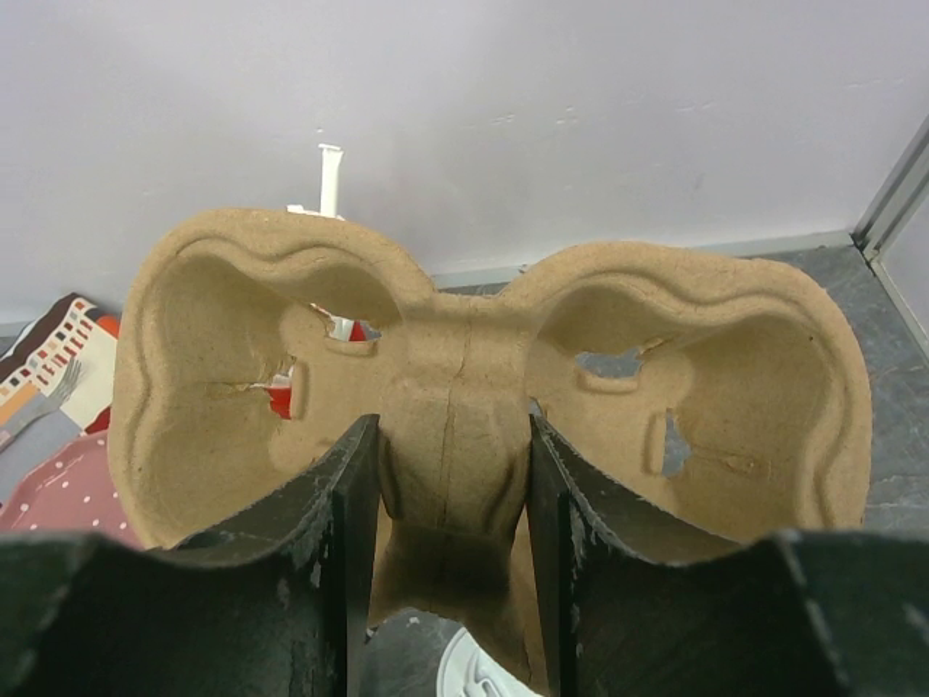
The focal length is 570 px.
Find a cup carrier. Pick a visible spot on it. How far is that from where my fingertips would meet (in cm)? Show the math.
Where the fingertips would meet: at (454, 429), depth ≈ 14.9 cm
Cup carrier: at (218, 333), depth ≈ 17.0 cm
Forward = object depth − fingertip depth = 17.0 − 14.9 = 2.1 cm
Right of the fingertips ≈ -7.1 cm
Down from the fingertips ≈ -2.6 cm
Distance = √(forward² + right² + down²) = √(2.1² + (-7.1)² + (-2.6)²) = 7.8 cm
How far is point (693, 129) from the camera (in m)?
0.54
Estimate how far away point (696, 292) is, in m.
0.13
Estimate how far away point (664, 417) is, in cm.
17.0
